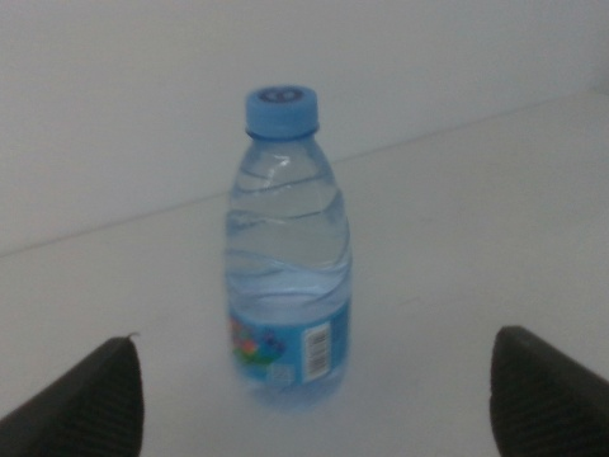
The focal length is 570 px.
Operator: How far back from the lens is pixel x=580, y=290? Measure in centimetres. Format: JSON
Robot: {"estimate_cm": 38.7}
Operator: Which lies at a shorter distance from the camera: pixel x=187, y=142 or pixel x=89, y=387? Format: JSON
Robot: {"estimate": "pixel x=89, y=387"}
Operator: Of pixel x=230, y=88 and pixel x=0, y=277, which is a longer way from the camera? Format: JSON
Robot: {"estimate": "pixel x=230, y=88"}
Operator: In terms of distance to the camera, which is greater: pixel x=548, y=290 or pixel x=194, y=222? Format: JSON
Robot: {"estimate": "pixel x=194, y=222"}
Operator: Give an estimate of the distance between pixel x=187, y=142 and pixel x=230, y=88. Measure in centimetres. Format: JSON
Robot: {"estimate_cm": 6.0}
